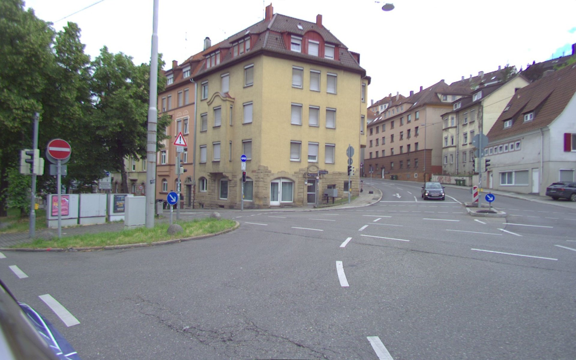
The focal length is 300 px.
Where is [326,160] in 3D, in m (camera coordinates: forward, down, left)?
(27.87, -1.62, -3.97)

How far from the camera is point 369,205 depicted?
77.0 ft

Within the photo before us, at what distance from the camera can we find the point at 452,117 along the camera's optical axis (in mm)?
47516

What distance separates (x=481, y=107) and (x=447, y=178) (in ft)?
36.5

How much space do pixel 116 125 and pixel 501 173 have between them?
38.3 metres

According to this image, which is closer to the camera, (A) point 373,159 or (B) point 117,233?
(B) point 117,233

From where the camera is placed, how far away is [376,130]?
72.5 metres

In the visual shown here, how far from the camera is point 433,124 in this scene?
53.7 metres

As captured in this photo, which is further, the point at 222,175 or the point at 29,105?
the point at 222,175

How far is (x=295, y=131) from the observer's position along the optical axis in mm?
26439

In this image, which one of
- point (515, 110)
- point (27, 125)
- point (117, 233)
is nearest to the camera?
point (117, 233)

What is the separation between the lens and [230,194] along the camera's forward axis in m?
27.6

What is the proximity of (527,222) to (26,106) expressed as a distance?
71.7 ft

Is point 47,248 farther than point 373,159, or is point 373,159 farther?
point 373,159

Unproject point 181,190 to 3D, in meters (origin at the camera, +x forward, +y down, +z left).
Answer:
(33.35, 1.25, 11.37)

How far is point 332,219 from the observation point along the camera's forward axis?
1444 cm

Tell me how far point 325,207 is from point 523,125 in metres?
23.9

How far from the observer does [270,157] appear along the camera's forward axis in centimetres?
2549

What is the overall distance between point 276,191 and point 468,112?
34.7 m

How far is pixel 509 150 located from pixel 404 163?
28.2 m

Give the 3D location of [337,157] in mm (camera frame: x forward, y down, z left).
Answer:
(28036, -1902, -5060)

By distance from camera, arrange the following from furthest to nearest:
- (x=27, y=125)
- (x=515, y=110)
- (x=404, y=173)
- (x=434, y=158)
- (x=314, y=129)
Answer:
(x=404, y=173), (x=434, y=158), (x=515, y=110), (x=314, y=129), (x=27, y=125)

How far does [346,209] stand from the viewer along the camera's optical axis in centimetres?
2156
